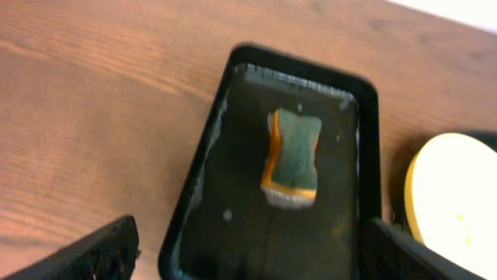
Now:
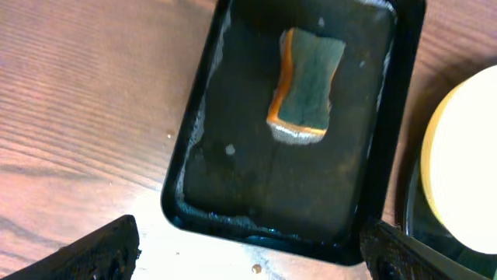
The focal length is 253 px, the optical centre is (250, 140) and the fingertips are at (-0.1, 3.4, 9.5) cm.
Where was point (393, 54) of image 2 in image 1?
[361, 131]
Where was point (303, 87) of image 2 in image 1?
[291, 153]
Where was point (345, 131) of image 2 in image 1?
[332, 195]
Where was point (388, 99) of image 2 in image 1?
[365, 166]
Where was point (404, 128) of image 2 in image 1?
[385, 193]
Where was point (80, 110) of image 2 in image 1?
[85, 179]
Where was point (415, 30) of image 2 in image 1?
[374, 112]
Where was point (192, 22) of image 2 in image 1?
[195, 109]
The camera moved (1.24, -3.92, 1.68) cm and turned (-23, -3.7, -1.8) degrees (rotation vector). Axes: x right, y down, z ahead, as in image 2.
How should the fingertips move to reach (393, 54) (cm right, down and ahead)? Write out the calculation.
Same point in image 1: (361, 131)
Lens distortion: small
With the camera's turn undone = (361, 131) rotated by (23, 3.7, 1.8) degrees = (396, 24)
Shift in y = 24 - 54 = -30 px
Pixels from centre = 24 - 140 = -116 px
Depth = (focal length * move down - pixels from centre * move ahead) / shift = (253 * (-3.92) - (-116) * 1.68) / (-30) = (-991.76 - (-194.88)) / (-30) = -796.88 / (-30) = 26.6 cm
Right of the camera: about 15.2 cm
Down from the camera: about -9.1 cm
Offset = (right, down, depth) - fingertips = (15.2, -9.1, 26.6) - (-0.1, 3.4, 9.5) = (15.3, -12.5, 17.1) cm
Would the fingertips close on that exact spot? no
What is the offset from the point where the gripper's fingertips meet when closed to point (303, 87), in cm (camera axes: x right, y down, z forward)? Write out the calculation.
Same point in image 1: (291, 153)
Lens distortion: small
With the camera's turn undone = (291, 153) rotated by (23, 3.7, 1.8) degrees = (313, 49)
Shift in y = 49 - 87 = -38 px
Pixels from centre = 49 - 140 = -91 px
Depth = (focal length * move down - pixels from centre * move ahead) / shift = (253 * (-3.92) - (-91) * 1.68) / (-38) = (-991.76 - (-152.88)) / (-38) = -838.88 / (-38) = 22.1 cm
Right of the camera = (x - centre x) * depth / focal length = (303 - 250) * 22.1 / 253 = 4.6 cm
Down from the camera = (y - centre y) * depth / focal length = (87 - 140) * 22.1 / 253 = -4.6 cm
Offset = (right, down, depth) - fingertips = (4.6, -4.6, 22.1) - (-0.1, 3.4, 9.5) = (4.7, -8.0, 12.6) cm
Would the fingertips close on that exact spot? no
